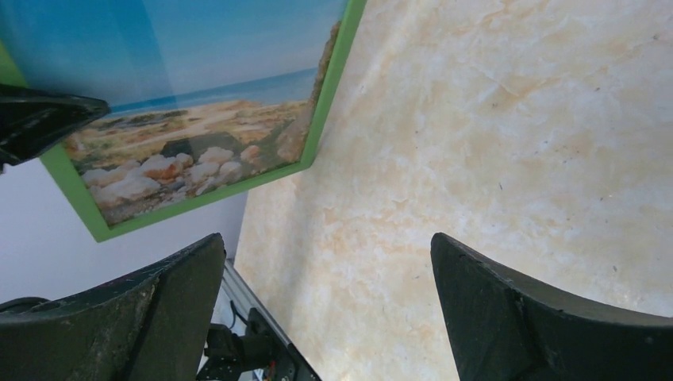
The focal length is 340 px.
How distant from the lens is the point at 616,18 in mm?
275

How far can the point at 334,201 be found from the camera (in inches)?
21.46

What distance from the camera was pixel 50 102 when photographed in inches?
10.13

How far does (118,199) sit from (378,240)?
1.050 feet

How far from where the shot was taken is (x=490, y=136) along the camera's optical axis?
351 millimetres

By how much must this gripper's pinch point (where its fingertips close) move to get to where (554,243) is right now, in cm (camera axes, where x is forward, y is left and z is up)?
(14.7, -19.3, -2.3)

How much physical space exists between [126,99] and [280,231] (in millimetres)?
404

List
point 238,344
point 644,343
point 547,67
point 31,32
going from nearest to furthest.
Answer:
point 644,343 < point 31,32 < point 547,67 < point 238,344

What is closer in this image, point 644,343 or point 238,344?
point 644,343

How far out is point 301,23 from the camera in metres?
0.36

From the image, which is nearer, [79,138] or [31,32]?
[31,32]

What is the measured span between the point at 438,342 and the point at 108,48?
423mm

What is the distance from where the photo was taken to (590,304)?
3.03 inches

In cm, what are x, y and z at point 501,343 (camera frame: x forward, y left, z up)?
(8.7, -4.2, -3.8)

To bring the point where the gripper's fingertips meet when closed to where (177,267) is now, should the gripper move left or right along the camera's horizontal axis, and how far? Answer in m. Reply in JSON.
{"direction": "left", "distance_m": 0.043}

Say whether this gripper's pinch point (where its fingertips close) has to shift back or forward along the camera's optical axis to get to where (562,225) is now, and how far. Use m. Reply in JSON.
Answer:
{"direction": "forward", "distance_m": 0.143}

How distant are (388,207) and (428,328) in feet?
0.50

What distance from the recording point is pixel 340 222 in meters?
0.53

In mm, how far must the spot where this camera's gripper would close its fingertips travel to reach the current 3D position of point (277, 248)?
548

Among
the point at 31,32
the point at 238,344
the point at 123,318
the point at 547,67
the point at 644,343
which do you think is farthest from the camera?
the point at 238,344

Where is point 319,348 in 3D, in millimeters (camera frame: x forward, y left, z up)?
(544, 28, -247)

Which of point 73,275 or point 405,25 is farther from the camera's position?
point 73,275

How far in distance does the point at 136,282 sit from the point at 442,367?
36.6cm

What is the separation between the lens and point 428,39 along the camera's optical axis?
0.42 meters

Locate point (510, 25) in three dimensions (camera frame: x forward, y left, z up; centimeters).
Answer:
(34.3, -17.6, 17.0)

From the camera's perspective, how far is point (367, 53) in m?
0.52

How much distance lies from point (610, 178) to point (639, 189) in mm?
19
